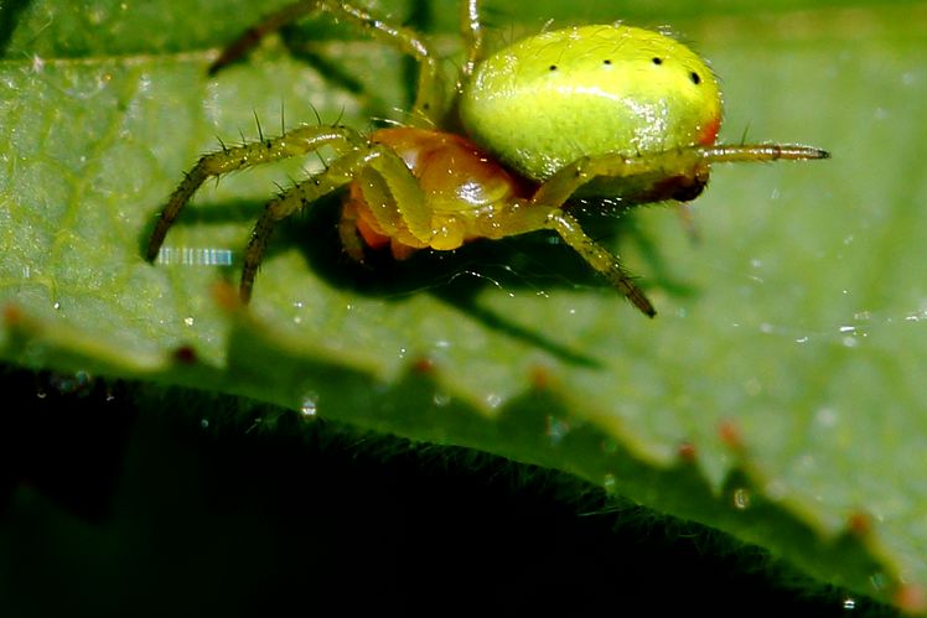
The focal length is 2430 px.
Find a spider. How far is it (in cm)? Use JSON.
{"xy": [495, 135], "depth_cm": 4.3}
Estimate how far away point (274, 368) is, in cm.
3.3
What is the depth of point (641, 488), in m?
0.03
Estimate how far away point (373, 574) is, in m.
0.04
